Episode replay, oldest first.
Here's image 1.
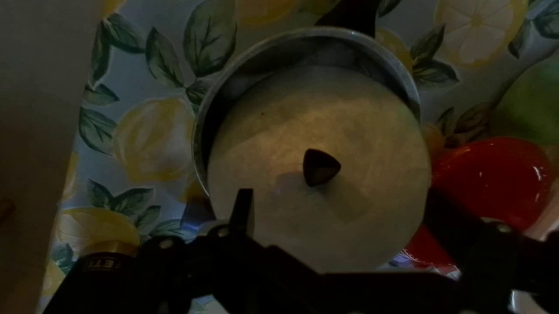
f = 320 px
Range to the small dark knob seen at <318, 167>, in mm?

180

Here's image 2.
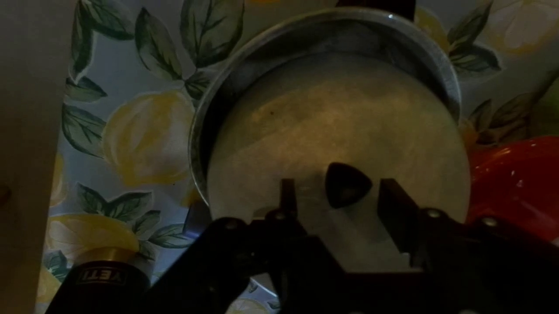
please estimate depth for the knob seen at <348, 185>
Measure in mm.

161

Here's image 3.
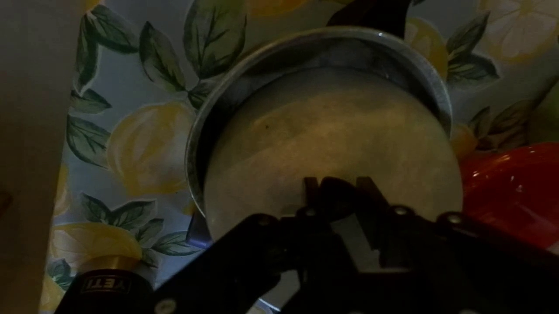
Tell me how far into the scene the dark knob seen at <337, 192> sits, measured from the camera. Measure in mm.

162

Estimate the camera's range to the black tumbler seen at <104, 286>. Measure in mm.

272

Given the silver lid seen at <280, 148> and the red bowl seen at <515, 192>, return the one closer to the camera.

silver lid

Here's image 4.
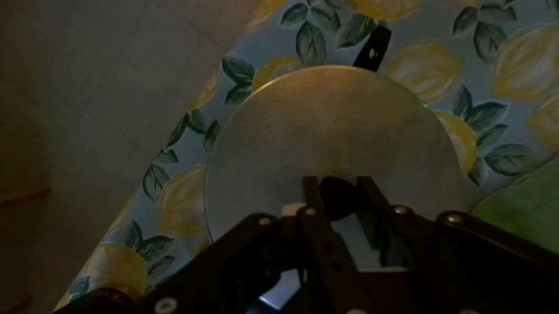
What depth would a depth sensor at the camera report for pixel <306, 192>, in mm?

150

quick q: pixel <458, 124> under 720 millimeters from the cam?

yep

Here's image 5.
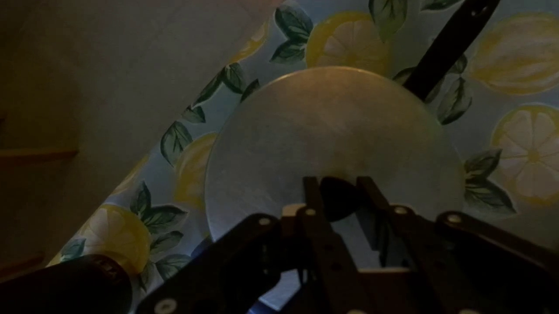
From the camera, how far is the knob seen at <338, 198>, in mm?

172

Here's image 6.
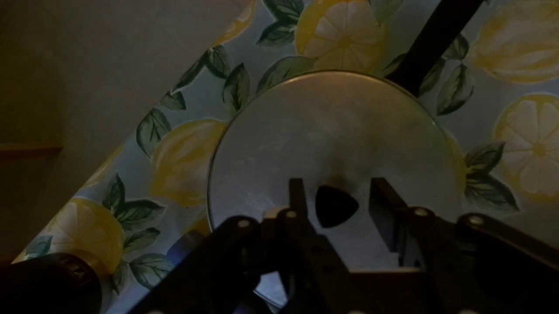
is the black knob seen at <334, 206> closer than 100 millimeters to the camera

nope

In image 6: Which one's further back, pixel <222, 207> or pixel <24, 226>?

pixel <24, 226>

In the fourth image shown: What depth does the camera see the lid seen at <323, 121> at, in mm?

176

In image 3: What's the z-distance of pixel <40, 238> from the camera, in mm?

1312

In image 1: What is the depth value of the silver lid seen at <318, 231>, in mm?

211

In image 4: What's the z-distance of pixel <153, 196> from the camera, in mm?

365

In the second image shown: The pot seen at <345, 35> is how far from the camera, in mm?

175

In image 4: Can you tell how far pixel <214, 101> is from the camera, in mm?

355

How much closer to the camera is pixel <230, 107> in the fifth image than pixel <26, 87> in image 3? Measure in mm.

648

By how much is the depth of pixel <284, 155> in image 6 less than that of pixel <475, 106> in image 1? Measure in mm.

110

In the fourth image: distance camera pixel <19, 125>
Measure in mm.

1173

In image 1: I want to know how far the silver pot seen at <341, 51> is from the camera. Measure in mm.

214

